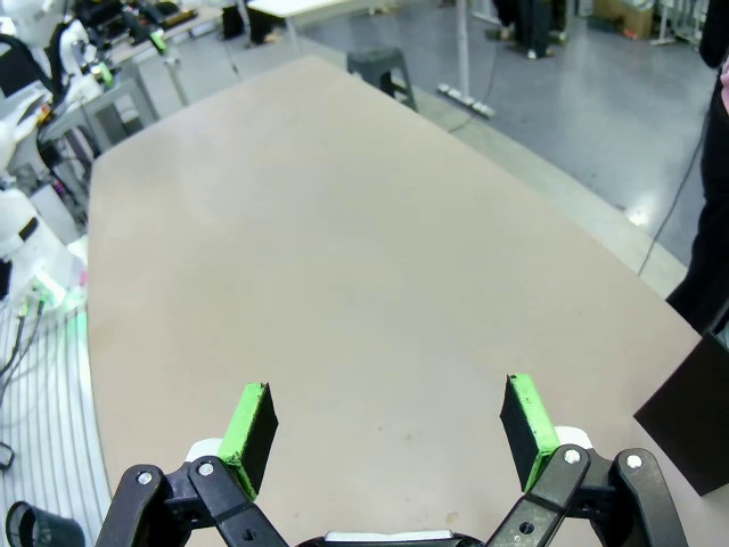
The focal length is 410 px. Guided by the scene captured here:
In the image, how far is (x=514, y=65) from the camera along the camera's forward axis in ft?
8.843

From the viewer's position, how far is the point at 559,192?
1748mm

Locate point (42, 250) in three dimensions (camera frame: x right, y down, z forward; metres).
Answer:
(-0.658, -0.067, 0.662)

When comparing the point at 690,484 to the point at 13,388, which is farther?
the point at 13,388

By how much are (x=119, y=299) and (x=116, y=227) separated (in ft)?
0.593

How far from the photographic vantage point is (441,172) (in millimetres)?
551

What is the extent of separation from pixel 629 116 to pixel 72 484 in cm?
302.1

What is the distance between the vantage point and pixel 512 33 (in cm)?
293.4

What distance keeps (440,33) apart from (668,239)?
287.0cm

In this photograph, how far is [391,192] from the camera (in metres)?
0.542

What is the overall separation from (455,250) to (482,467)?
243 mm

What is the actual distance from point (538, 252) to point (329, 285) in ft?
0.781

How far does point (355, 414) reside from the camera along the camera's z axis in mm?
360

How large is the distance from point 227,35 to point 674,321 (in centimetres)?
496.3

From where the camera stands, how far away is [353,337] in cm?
41.1

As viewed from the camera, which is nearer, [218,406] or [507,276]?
[218,406]

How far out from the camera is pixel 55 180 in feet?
6.067

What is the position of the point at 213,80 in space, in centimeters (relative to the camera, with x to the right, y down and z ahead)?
(-135.0, -180.6, 322.0)

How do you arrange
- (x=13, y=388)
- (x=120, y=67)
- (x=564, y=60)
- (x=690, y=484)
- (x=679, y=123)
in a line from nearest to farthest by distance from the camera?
(x=690, y=484)
(x=13, y=388)
(x=120, y=67)
(x=679, y=123)
(x=564, y=60)

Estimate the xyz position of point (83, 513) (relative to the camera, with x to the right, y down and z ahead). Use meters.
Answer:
(-0.431, 0.352, 0.457)

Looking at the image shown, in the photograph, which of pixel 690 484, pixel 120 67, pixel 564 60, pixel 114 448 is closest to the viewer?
pixel 690 484

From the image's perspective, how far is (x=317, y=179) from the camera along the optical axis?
58.8 centimetres
